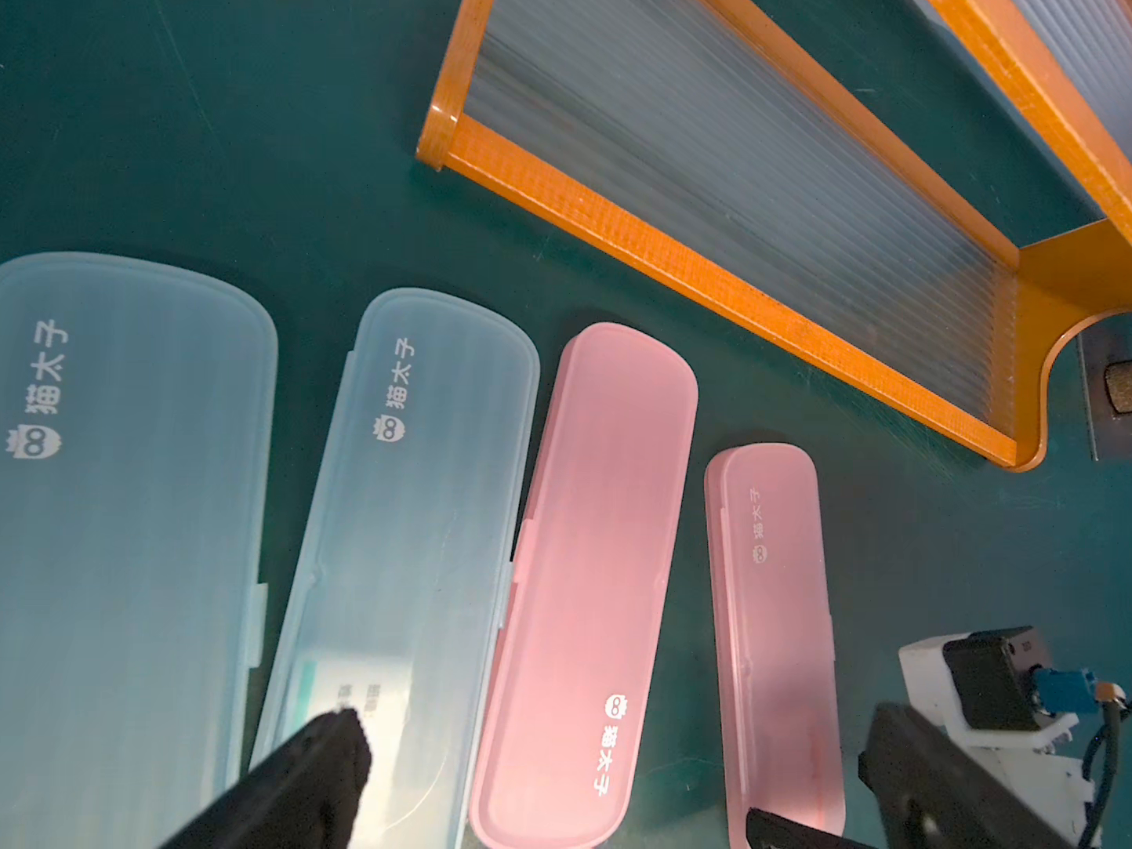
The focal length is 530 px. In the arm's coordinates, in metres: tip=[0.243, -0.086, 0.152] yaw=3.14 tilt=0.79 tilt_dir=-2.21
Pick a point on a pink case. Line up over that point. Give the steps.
Pink case: at (577, 644)
Going straight down, the gripper lands at: (447, 597)
Offset right in the picture ~ 0.056 m
Offset up in the picture ~ -0.024 m
Picture right, in the arm's axes = (cos(yaw), sin(yaw)) = (cos(3.14), sin(3.14)) = (-1.000, 0.002)
Picture up, in the arm's axes = (-sin(yaw), cos(yaw)) = (-0.002, -1.000)
Move = offset right * picture right + offset up * picture up = 0.056 * (-1.000, 0.002) + (-0.024) * (-0.002, -1.000) = (-0.056, 0.024) m
Target = tip + move = (0.243, -0.086) + (-0.056, 0.024) = (0.187, -0.062) m
Length of the move = sqrt((-0.056)**2 + 0.024**2) = 0.061 m
Lined up before the move (within 0.02 m)? 0.061 >= 0.02, so no
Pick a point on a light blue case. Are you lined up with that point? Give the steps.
Light blue case: at (404, 569)
Going straight down, the gripper lands at: (447, 597)
Offset right in the picture ~ -0.016 m
Offset up in the picture ~ 0.011 m
Picture right, in the arm's axes = (cos(yaw), sin(yaw)) = (cos(3.14), sin(3.14)) = (-1.000, 0.002)
Picture up, in the arm's axes = (-sin(yaw), cos(yaw)) = (-0.002, -1.000)
Move = offset right * picture right + offset up * picture up = -0.016 * (-1.000, 0.002) + 0.011 * (-0.002, -1.000) = (0.016, -0.011) m
Target = tip + move = (0.243, -0.086) + (0.016, -0.011) = (0.259, -0.097) m
Length of the move = sqrt(0.016**2 + (-0.011)**2) = 0.019 m
Lined up (within 0.02 m)? 0.019 < 0.02, so yes
